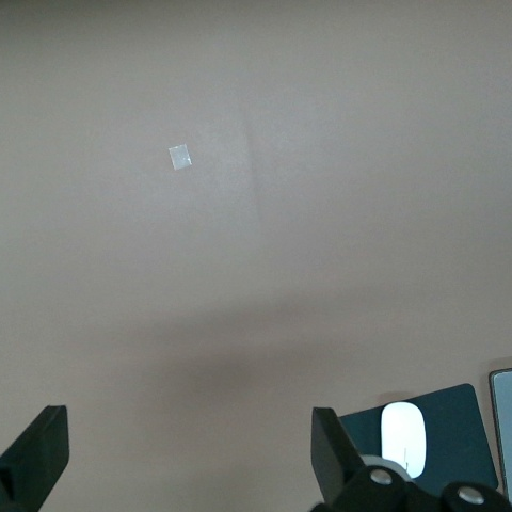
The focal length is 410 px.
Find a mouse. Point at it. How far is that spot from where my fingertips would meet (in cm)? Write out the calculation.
Where the fingertips would meet: at (190, 416), depth ≈ 16.4 cm
Mouse: at (403, 434), depth ≈ 56.5 cm
Ahead = object depth − fingertip depth = 56.5 − 16.4 = 40.1 cm
Right of the fingertips ≈ 26.8 cm
Down from the fingertips ≈ 17.7 cm
Distance = √(ahead² + right² + down²) = √(40.1² + 26.8² + 17.7²) = 51.4 cm
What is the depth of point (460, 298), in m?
0.558
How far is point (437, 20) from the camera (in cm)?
52.1
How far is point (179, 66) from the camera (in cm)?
54.2
